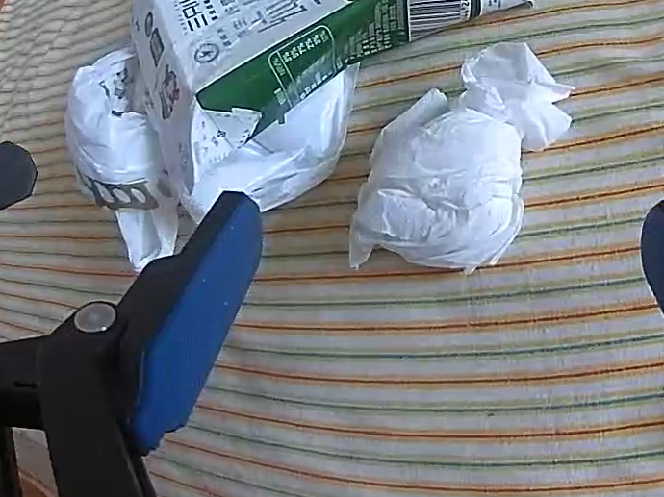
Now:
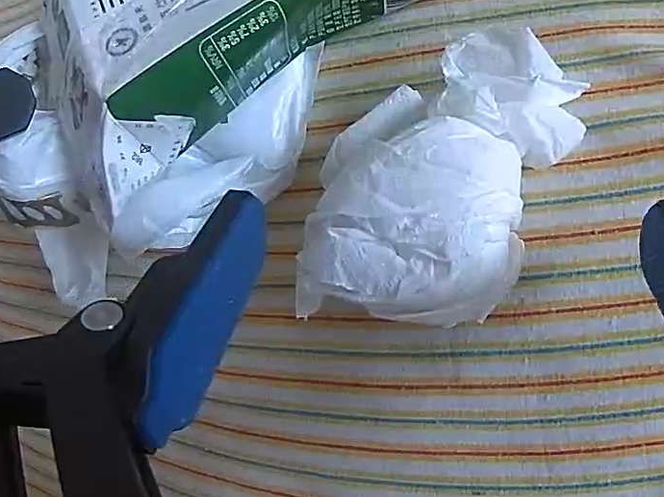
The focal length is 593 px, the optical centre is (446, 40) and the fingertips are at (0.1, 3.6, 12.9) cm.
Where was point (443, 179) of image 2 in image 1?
[462, 150]
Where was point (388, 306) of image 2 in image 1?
[420, 249]
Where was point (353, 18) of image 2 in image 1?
[384, 44]
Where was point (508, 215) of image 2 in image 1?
[511, 178]
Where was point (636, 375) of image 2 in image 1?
[615, 310]
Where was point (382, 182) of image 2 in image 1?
[418, 153]
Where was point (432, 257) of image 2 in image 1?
[454, 207]
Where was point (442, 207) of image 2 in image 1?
[461, 169]
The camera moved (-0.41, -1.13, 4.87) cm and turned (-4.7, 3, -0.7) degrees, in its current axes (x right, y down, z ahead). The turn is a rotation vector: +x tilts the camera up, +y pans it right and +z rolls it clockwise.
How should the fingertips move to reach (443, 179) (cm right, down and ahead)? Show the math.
Match in image 1: (462, 150)
Lens distortion: small
With the camera's turn undone = (462, 150) rotated by (4.7, -3, 0.7) degrees = (430, 100)
Shift in y = 100 − 179 = -79 px
Pixels from centre = 100 − 40 = 60 px
Depth = (focal length × move down − pixels from centre × move ahead) ÷ shift = (593 × (-1.13) − 60 × 4.87) ÷ (-79) = (-670.09 − 292.2) ÷ (-79) = -962.29 ÷ (-79) = 12.2 cm
Right of the camera = (x − centre x) × depth ÷ focal length = (443 − 446) × 12.2 ÷ 593 = -0.1 cm
Down from the camera = (y − centre y) × depth ÷ focal length = (179 − 40) × 12.2 ÷ 593 = 2.9 cm
From the fingertips = (right, down, depth) − fingertips = (-0.1, 2.9, 12.2) − (0.1, 3.6, 12.9) = (-0.2, -0.7, -0.7) cm
Would closing now pinch that exact spot? yes
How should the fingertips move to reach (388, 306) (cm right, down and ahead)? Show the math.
Match in image 1: (420, 249)
Lens distortion: too large to triangulate
Depth by eye ≈ 12.0 cm
Right of the camera ≈ -1.3 cm
Down from the camera ≈ 5.8 cm
From the fingertips = (right, down, depth) − fingertips = (-1.3, 5.8, 12.0) − (0.1, 3.6, 12.9) = (-1.4, 2.2, -0.9) cm
Would closing now pinch that exact spot? no
